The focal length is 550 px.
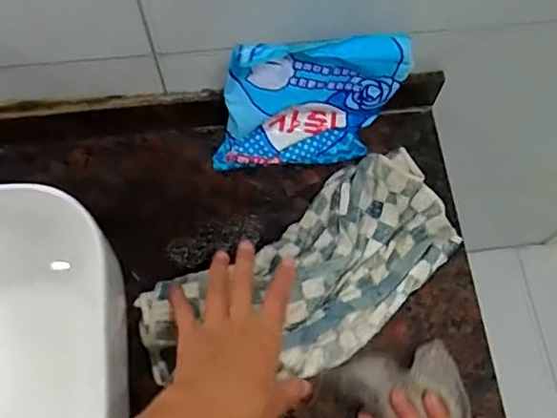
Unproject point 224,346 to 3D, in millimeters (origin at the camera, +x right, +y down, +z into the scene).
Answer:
(-39, 100, 400)

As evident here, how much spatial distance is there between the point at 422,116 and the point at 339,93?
0.528ft

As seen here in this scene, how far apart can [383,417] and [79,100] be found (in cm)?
42.6

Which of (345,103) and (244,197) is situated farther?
(244,197)

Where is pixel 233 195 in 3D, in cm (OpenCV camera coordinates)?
(-4.8, -1.5, 59.0)

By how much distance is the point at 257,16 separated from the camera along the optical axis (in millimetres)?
681

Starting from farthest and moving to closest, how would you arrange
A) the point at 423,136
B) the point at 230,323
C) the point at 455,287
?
1. the point at 423,136
2. the point at 455,287
3. the point at 230,323

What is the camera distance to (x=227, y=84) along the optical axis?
1.692ft

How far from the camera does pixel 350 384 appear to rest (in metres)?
0.508

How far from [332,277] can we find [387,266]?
2.36 inches

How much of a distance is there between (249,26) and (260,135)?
19.0 centimetres

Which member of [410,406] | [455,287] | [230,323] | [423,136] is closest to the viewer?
[230,323]

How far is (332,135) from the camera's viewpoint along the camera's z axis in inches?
22.96

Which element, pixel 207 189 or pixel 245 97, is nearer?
pixel 245 97

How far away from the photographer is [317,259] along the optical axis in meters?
0.541

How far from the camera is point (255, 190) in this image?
590 mm

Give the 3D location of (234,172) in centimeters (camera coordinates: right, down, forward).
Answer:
(-4.8, -4.0, 59.6)

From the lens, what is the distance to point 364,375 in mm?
517

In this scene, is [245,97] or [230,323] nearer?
[230,323]

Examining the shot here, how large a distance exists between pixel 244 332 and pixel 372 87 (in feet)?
0.841

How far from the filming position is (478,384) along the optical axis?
52.3 cm

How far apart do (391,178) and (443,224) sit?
70 mm

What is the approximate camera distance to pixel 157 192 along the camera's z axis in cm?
61.0
